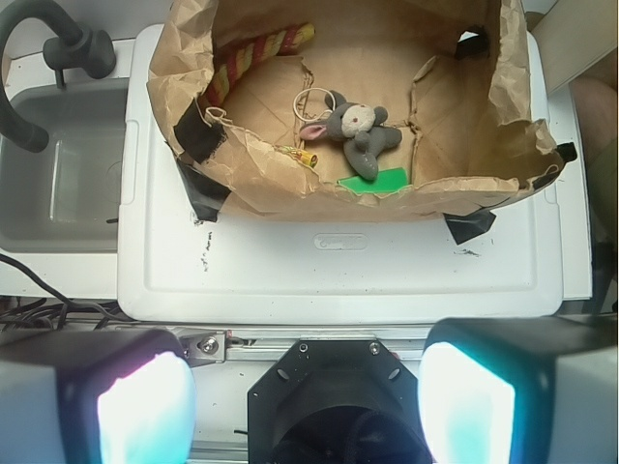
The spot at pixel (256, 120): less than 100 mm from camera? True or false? False.
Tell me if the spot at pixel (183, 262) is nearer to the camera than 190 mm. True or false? False.
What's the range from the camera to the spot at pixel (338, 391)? 219 mm.
